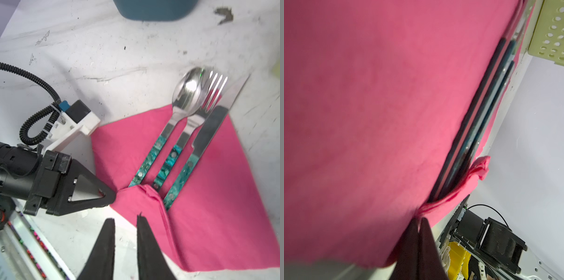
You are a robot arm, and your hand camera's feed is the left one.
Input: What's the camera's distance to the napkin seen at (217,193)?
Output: 8.1 inches
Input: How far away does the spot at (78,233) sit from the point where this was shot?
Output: 9.6 inches
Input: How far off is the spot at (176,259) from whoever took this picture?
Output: 7.8 inches
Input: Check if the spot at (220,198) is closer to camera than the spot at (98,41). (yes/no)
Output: Yes
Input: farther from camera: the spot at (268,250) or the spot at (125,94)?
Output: The spot at (125,94)
